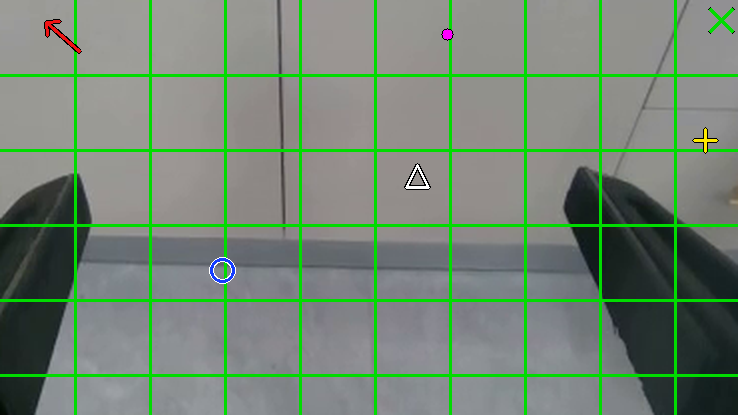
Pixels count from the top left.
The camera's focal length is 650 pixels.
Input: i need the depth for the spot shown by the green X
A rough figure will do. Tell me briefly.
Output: Estimated at 75 cm.
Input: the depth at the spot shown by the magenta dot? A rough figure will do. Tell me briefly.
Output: Roughly 73 cm.
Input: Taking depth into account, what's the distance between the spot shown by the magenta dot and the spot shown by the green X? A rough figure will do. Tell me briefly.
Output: Around 29 cm.
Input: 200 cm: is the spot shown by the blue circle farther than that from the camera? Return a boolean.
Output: false
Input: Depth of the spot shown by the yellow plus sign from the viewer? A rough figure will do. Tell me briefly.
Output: Somewhere near 87 cm.
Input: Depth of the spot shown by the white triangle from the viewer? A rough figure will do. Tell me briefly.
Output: 87 cm from the camera.
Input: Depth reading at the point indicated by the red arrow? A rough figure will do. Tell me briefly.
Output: Around 67 cm.
